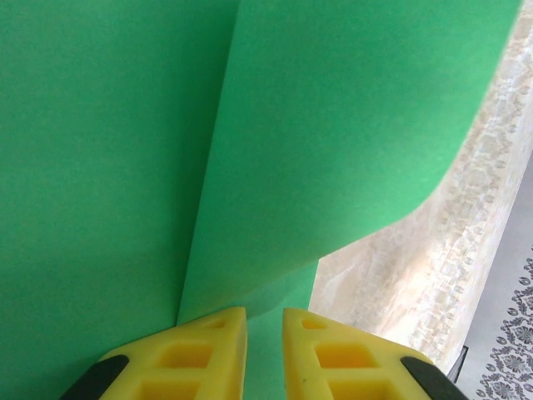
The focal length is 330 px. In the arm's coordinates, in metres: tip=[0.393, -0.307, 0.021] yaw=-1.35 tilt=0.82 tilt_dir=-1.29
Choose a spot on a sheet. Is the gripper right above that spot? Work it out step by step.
Sheet: pixel (100, 167)
Going straight down, the gripper lands at: (262, 321)
Gap right in the picture ≈ -0.034 m
Gap up in the picture ≈ 0.054 m
Picture right, in the arm's axes = (cos(yaw), sin(yaw)) = (cos(-1.35), sin(-1.35)) = (0.219, -0.976)
Picture up, in the arm's axes = (-sin(yaw), cos(yaw)) = (0.976, 0.219)
Move = gap right * picture right + gap up * picture up = -0.034 * (0.219, -0.976) + 0.054 * (0.976, 0.219) = (0.045, 0.045) m
Target = tip + move = (0.393, -0.307) + (0.045, 0.045) = (0.438, -0.262) m
Distance to move = sqrt(0.045^2 + 0.045^2) = 0.064 m
Lined up (within 0.02 m)? 0.064 >= 0.02, so no
